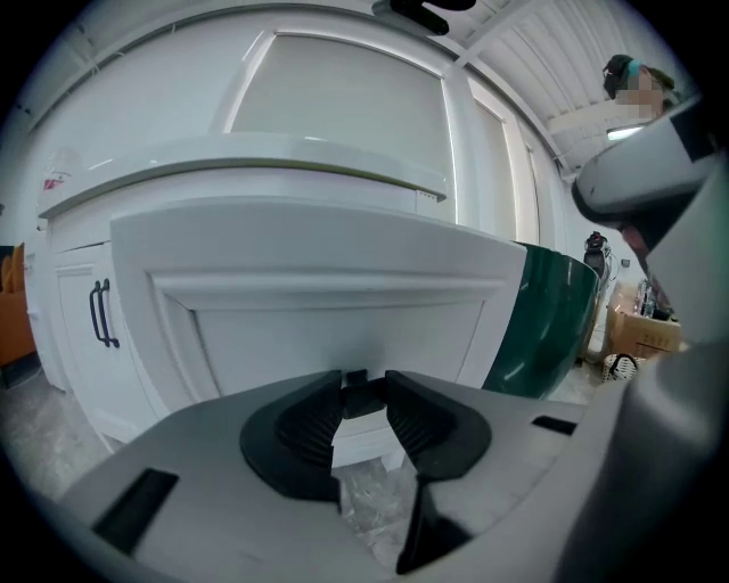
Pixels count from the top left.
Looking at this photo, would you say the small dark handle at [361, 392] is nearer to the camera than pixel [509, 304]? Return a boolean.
true
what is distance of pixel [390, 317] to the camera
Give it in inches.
around 3.9 in
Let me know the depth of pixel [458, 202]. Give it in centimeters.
around 110.7 cm
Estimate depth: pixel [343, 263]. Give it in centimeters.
around 8.3 cm
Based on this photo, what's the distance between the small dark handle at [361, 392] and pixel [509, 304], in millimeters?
around 137 mm
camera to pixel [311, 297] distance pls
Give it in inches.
around 3.2 in
